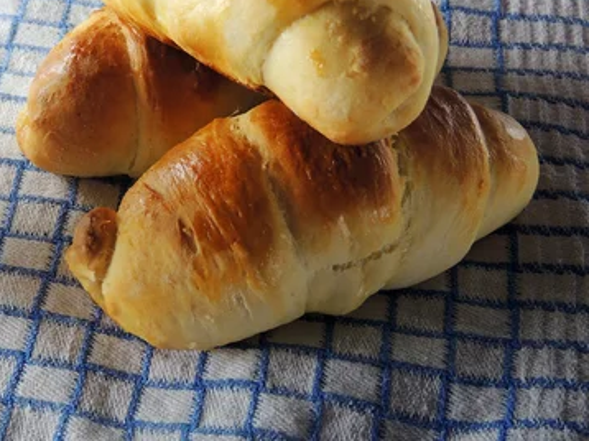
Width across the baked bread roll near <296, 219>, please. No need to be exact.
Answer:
2 inches
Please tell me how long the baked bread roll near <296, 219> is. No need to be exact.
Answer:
4 inches
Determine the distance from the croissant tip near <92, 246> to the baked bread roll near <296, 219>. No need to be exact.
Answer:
2 inches
